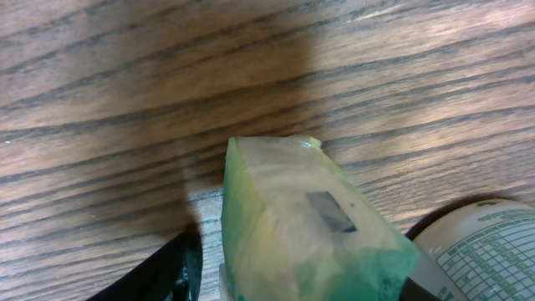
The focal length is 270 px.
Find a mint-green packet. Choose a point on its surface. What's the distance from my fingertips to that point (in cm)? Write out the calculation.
Where the fingertips would meet: pixel (265, 247), depth ≈ 9.5 cm
Mint-green packet: pixel (314, 249), depth ≈ 4.9 cm
Forward = object depth - fingertip depth = 4.9 - 9.5 = -4.6 cm
Right of the fingertips ≈ 0.9 cm
Down from the fingertips ≈ -1.6 cm
Straight-line distance = sqrt(forward^2 + right^2 + down^2) = sqrt((-4.6)^2 + 0.9^2 + (-1.6)^2) = 5.0 cm
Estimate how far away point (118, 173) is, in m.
0.08
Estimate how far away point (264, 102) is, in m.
0.08
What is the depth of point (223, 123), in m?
0.08
